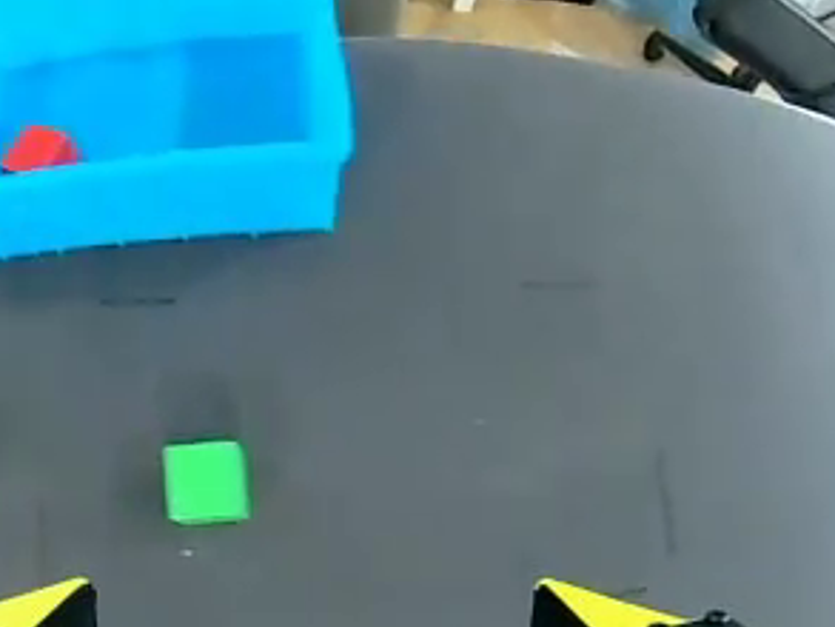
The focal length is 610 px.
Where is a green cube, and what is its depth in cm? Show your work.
Location: (206, 471)
Edges: (166, 483), (246, 483)
Span in pixels = 246 - 166 = 80 px
Physical span ≈ 3.2 cm
Depth = focal length * physical span / span in pixels = 610 * 3.2 / 80 = 24.4 cm
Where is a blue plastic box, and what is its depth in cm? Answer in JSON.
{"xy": [192, 69], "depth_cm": 32.4}
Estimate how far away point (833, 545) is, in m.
0.258
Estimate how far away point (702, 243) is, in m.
0.313
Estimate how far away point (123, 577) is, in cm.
24.1
